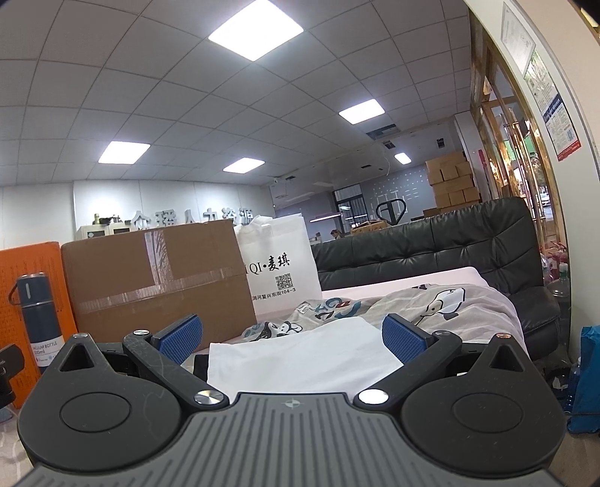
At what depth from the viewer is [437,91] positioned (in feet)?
9.990

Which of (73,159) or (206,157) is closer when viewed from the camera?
(73,159)

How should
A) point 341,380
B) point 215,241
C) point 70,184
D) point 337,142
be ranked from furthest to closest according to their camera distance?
1. point 337,142
2. point 70,184
3. point 215,241
4. point 341,380

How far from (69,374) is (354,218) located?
213.70 inches

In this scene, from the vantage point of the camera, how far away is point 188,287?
1.831 ft

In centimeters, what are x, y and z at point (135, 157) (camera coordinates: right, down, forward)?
(-215.8, -122.0, 322.8)

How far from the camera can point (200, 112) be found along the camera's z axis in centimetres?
273.5

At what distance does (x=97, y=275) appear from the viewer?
0.427m

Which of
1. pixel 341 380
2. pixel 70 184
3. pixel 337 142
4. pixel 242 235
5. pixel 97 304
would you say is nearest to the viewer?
pixel 341 380

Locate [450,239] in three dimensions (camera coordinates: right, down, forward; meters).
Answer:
(0.836, -0.045, 1.335)

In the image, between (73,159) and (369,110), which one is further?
(369,110)

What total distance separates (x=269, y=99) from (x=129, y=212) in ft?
8.807

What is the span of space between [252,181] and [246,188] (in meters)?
0.195

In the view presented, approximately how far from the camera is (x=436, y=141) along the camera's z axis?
183.60 inches

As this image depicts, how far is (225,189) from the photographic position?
532.5 cm

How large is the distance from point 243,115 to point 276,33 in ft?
4.637

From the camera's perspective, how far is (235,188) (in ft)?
17.995

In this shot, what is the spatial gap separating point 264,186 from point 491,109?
15.137 ft

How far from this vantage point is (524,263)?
92.4 cm

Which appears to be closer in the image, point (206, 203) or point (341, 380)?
point (341, 380)

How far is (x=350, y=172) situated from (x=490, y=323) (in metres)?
5.351

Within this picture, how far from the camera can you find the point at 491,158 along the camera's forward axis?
2.984 metres

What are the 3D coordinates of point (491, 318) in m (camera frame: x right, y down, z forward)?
(0.227, 0.082, 0.257)
